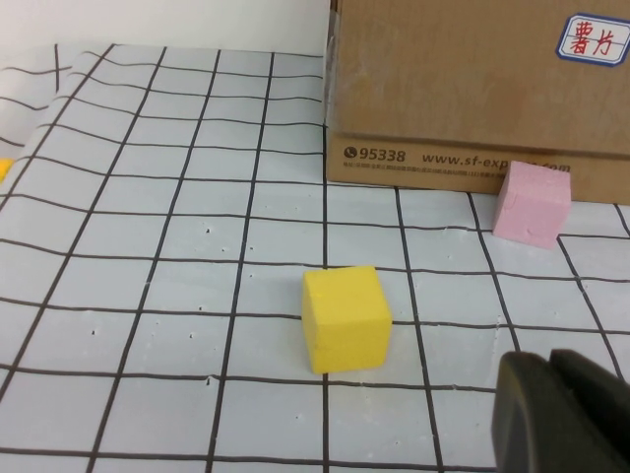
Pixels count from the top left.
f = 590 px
**Camera distance of the yellow cube seen at (345, 317)? (Unit: cm) Reply in plain English.**
Around 27.9cm.

**Camera distance of the spot at pixel (451, 143)? (Unit: cm) Reply in plain English.**
Around 39.0cm.

**Camera distance of the spot at pixel (64, 247)? (Unit: cm) Reply in plain English.**
Around 36.4cm.

**Camera distance of the spot at pixel (153, 31)? (Unit: cm) Reply in plain English.**
Around 58.1cm.

**Camera distance of the spot at pixel (90, 106)? (Unit: cm) Reply in plain English.**
Around 49.6cm.

**Camera distance of the spot at pixel (53, 458)? (Unit: cm) Reply in plain English.**
Around 26.1cm.

**What's the camera depth reading for the spot at pixel (410, 218)? (Unit: cm) Reply in plain English.**
About 40.0cm from the camera.

